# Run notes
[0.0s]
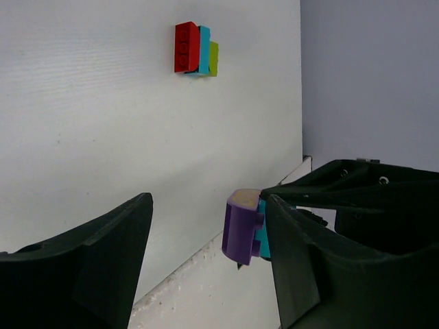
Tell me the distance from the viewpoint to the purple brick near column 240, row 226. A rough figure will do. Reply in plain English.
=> It's 15 centimetres away.
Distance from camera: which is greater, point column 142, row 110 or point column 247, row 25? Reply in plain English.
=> Point column 247, row 25 is more distant.
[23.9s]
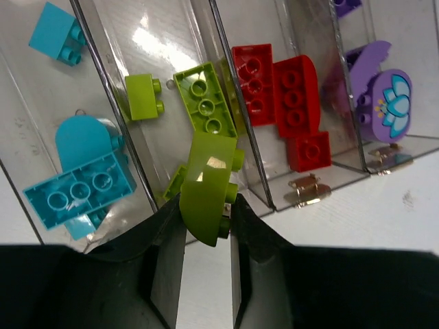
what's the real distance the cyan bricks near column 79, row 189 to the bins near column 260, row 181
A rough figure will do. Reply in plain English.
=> My estimate is 12 centimetres.
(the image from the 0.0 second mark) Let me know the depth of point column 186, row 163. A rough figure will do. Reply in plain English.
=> 43 centimetres.
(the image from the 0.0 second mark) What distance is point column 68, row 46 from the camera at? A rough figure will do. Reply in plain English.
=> Roughly 27 centimetres.
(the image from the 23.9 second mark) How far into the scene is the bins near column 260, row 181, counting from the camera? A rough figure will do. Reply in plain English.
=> The depth is 19 centimetres.
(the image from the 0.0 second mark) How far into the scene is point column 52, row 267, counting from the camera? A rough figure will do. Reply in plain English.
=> The camera is 6 centimetres from point column 52, row 267.
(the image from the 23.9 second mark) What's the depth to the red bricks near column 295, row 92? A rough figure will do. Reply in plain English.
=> It's roughly 22 centimetres from the lens.
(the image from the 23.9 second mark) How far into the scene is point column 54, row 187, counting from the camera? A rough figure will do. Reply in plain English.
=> Around 18 centimetres.
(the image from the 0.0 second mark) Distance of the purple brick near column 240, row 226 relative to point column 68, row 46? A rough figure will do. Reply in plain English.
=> Roughly 26 centimetres in a straight line.
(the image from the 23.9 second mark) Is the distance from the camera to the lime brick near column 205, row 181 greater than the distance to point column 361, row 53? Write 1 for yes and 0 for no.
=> 0
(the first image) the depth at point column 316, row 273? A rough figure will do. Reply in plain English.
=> Somewhere near 7 centimetres.
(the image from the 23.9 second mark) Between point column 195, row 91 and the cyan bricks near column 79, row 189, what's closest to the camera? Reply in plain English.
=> Going with the cyan bricks near column 79, row 189.
